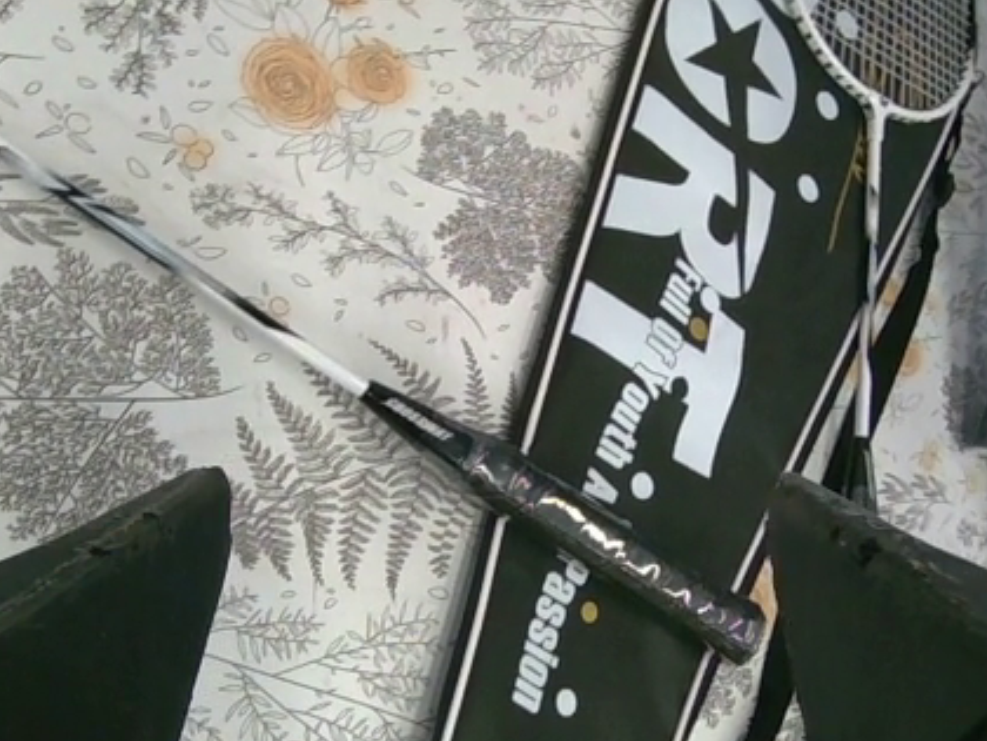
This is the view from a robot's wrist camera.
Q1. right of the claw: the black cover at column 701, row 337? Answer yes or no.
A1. Yes

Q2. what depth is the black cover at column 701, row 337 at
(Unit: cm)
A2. 45.0 centimetres

